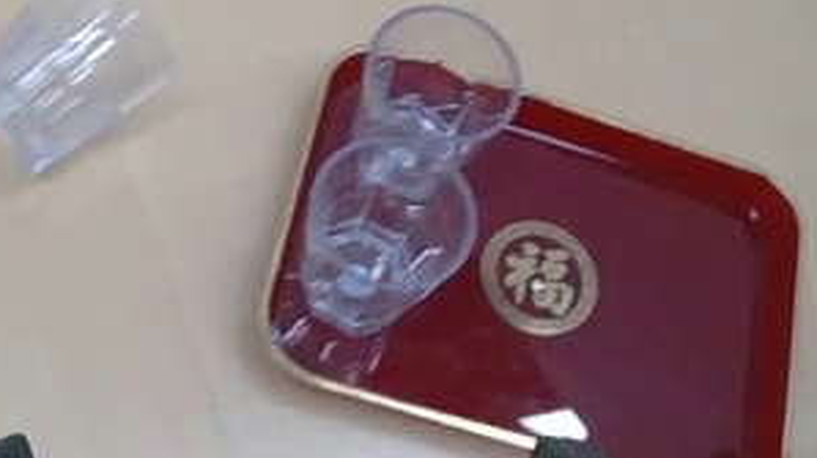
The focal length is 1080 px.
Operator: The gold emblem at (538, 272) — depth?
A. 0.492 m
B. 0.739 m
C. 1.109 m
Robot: A
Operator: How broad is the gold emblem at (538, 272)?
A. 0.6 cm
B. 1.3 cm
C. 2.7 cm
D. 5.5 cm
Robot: D
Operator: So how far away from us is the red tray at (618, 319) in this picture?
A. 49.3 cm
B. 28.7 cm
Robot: A
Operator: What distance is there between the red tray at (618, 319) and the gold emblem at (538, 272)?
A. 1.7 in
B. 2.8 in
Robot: A
